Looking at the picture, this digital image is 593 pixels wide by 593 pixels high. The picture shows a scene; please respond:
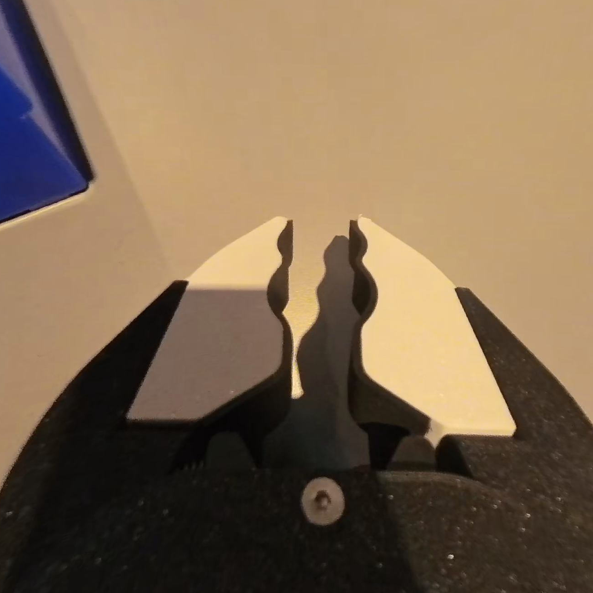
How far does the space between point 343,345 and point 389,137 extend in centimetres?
10.7

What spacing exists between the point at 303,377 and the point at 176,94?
146 mm

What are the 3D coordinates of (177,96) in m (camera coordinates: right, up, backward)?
(-0.058, 0.099, -0.172)

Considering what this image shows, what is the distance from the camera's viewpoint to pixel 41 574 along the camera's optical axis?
0.049 meters

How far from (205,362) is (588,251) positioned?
18.9 centimetres

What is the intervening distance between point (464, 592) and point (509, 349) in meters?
0.045

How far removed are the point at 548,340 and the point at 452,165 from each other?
93 mm

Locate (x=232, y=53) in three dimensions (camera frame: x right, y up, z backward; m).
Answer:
(-0.033, 0.128, -0.179)

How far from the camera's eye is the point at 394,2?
0.629ft

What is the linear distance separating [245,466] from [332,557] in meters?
0.018

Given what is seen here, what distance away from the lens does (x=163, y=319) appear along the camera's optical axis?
8.5cm

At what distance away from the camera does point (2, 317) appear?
15.0cm

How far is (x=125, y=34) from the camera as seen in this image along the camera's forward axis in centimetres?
17.7

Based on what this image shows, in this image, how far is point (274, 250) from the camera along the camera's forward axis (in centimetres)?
10.3

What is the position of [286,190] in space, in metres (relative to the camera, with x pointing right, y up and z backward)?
(-0.005, 0.050, -0.167)

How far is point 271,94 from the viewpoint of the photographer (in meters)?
0.176

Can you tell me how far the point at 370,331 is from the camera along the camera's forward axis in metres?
0.080

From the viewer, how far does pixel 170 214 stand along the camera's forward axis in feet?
0.530
